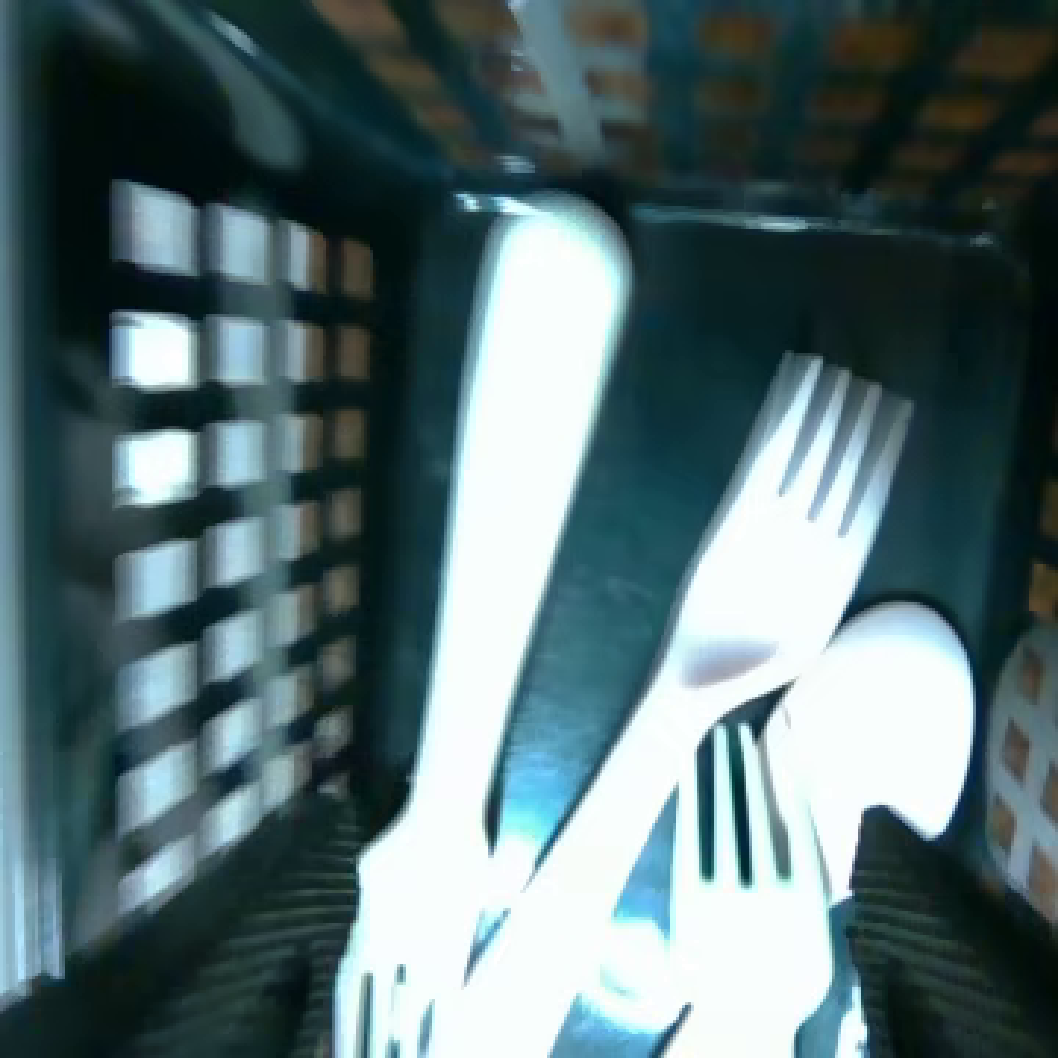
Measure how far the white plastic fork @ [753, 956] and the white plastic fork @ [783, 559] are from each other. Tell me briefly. Somewhere around 6.5cm.
